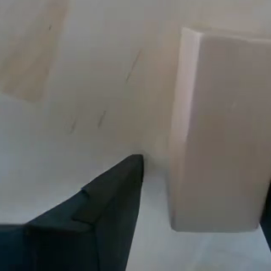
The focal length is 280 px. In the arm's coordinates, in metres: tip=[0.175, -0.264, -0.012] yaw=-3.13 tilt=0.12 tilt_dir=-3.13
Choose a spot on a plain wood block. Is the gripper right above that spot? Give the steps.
Plain wood block: pixel (235, 127)
Spot straight below the gripper: (198, 168)
Error right in the image ≈ 0.004 m
Error up in the image ≈ 0.028 m
Image right, in the arm's axes = (cos(yaw), sin(yaw)) = (cos(-3.13), sin(-3.13)) = (-1.000, -0.012)
Image up, in the arm's axes = (-sin(yaw), cos(yaw)) = (0.012, -1.000)
Move = error right * image right + error up * image up = 0.004 * (-1.000, -0.012) + 0.028 * (0.012, -1.000) = (-0.004, -0.028) m
New position = tip + move = (0.175, -0.264) + (-0.004, -0.028) = (0.171, -0.292) m
Length of the move = sqrt((-0.004)^2 + (-0.028)^2) = 0.028 m
Lined up (within 0.02 m)? 0.028 >= 0.02, so no
